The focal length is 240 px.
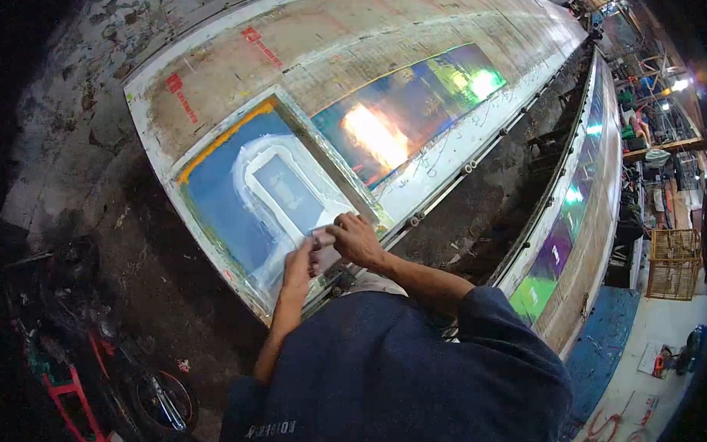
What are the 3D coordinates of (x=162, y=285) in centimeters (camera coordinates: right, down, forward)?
(-123.9, 40.0, 111.5)

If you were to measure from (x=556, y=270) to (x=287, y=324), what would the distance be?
1.293 metres

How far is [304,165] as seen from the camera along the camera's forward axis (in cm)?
65.7

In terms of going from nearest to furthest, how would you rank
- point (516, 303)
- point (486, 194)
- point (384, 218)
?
point (384, 218) → point (516, 303) → point (486, 194)

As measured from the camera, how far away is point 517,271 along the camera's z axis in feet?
2.632

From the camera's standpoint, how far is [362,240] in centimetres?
51.4

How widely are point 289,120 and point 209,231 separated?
39.2 cm

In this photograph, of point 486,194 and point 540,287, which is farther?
point 486,194

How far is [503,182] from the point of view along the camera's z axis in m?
1.707

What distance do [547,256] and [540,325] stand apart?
1.196 ft

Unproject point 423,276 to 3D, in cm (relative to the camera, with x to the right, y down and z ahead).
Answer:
(14.4, 11.4, 46.2)

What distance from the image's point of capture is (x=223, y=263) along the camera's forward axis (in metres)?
0.561

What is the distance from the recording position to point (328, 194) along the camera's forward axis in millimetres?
668

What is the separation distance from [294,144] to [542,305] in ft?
4.278

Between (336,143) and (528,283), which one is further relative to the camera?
(528,283)

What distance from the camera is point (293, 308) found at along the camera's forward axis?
450 mm

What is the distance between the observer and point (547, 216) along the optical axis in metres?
0.862

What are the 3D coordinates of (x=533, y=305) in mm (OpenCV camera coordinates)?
(863, 400, 837)

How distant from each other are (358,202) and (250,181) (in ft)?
1.044

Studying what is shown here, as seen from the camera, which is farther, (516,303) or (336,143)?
(516,303)

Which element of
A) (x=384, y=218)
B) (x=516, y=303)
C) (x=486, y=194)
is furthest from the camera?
(x=486, y=194)

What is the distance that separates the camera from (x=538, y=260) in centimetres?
85.3

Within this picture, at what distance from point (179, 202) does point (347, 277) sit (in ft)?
1.727
